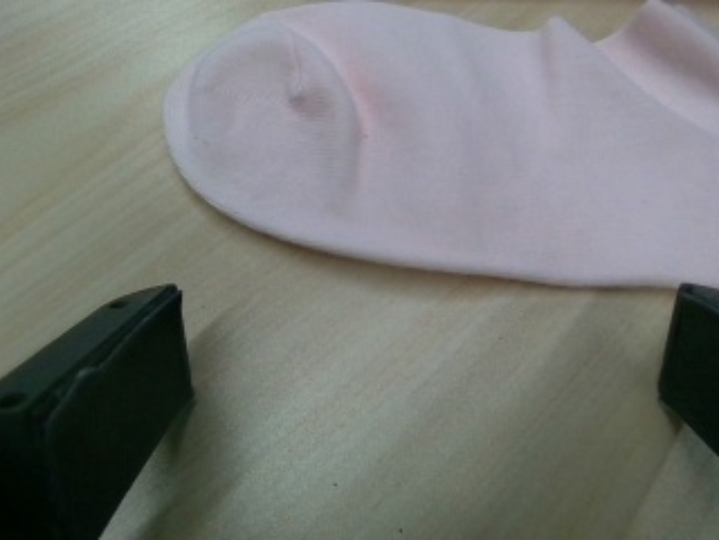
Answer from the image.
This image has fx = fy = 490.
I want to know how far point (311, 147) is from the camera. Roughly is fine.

about 12 cm

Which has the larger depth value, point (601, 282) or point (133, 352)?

point (601, 282)

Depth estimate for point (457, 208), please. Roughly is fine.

about 11 cm

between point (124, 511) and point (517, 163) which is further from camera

point (517, 163)

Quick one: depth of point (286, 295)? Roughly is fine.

about 11 cm

